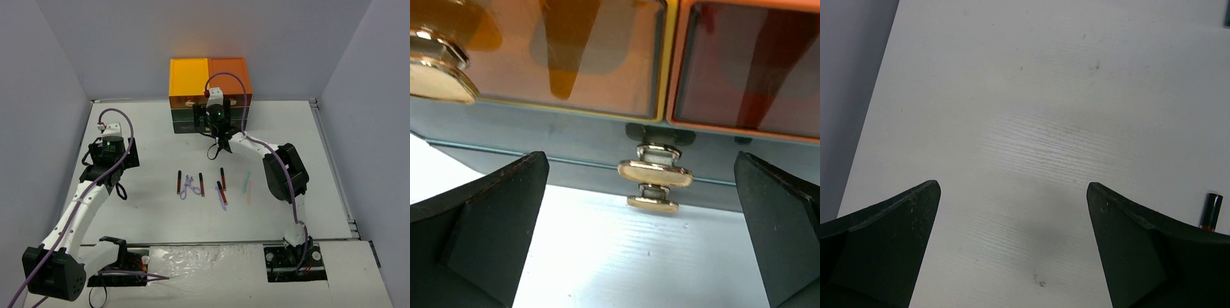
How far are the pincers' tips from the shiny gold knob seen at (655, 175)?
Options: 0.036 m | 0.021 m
0.021 m

